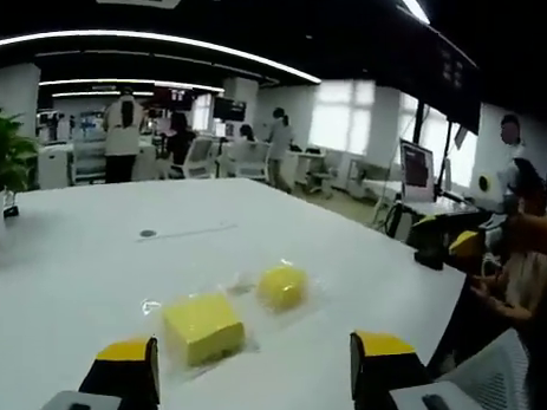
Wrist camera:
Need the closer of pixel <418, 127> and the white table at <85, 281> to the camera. white table at <85, 281>
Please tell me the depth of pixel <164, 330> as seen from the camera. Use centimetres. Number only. 27.8
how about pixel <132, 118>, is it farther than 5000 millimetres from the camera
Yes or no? no
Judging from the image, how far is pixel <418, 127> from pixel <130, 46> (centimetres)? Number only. 538.2
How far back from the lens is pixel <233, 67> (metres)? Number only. 5.491
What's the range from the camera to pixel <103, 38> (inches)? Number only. 121.1
